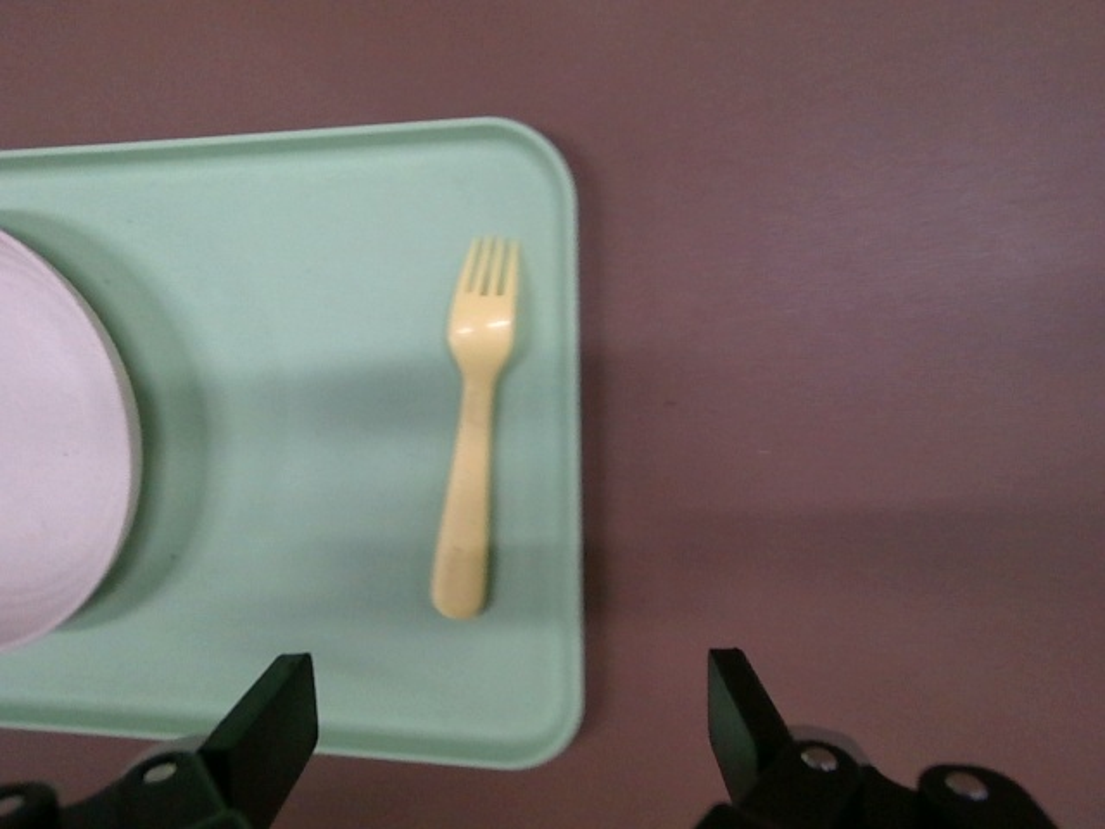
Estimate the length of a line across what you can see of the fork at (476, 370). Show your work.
Physical size ≈ 15.7 cm
Edge pixels: (456, 617), (488, 238)
Size in the image = √((488 - 456)² + (617 - 238)²) = 380 px
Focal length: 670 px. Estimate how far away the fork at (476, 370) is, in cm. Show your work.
Distance = focal length · physical size / size in the image = 670 · 15.7 / 380 = 27.7 cm
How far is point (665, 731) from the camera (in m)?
0.284
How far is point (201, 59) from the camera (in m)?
0.274
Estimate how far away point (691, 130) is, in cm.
25.0
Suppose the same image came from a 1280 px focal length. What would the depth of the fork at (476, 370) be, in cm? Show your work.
Distance = focal length · physical size / size in the image = 1280 · 15.7 / 380 = 52.9 cm
